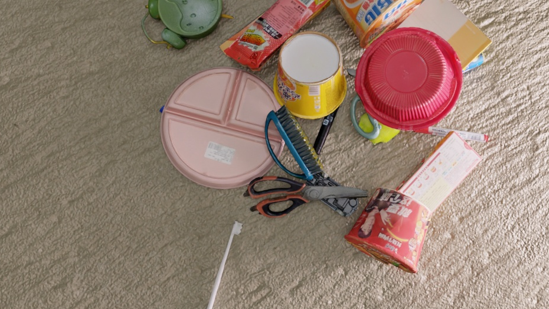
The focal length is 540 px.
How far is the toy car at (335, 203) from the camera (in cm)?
99.9
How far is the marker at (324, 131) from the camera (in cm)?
102.2
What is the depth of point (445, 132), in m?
1.032
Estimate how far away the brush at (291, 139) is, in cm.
97.2
